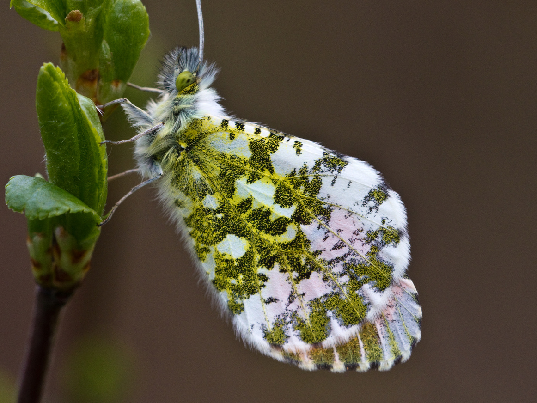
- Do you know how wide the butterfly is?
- 1.4 centimetres
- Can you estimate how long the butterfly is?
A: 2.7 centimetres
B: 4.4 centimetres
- A
